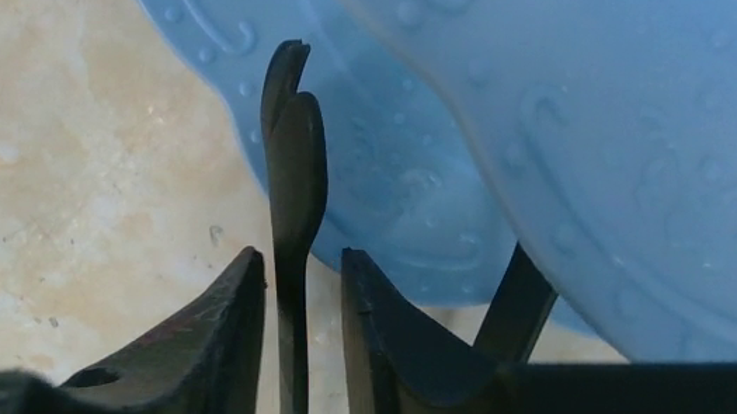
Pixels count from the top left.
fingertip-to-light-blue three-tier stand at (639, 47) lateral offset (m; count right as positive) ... 0.04
